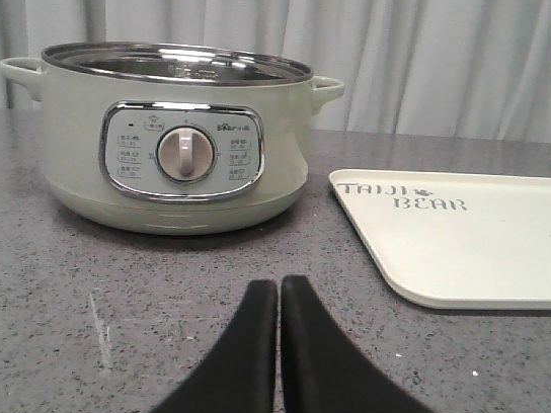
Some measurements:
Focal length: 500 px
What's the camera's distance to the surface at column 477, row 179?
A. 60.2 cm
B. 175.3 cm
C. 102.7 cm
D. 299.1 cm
A
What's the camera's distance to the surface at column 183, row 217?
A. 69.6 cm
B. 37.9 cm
B
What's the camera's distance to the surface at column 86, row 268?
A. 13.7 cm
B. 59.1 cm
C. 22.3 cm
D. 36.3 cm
D
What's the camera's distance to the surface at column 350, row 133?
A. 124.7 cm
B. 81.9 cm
B
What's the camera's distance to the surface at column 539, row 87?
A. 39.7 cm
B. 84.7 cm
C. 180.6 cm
B
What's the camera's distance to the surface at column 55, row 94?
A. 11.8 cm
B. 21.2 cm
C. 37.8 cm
C
